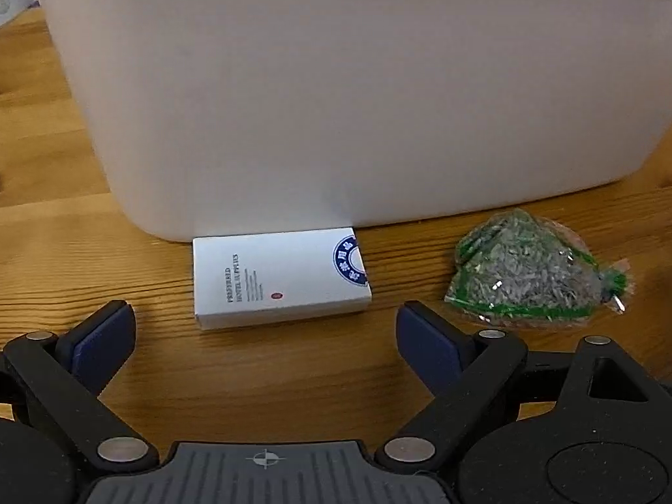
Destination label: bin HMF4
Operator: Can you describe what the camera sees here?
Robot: A wooden surface holds a large whitish container, a small white box with printed text and a blue emblem, and a clear plastic bag with green trim. Two dark gripper fingers reach in from the bottom of the photo.
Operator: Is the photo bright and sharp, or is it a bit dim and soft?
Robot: It is a bit dim and soft, though the main objects are still easy to make out.
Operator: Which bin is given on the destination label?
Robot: Bin HMF4
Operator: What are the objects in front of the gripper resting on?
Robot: A wooden surface
Operator: How long is the small white box near (278, 278) from one end to the other, in millimetres? Leave out the unit.
Robot: 60
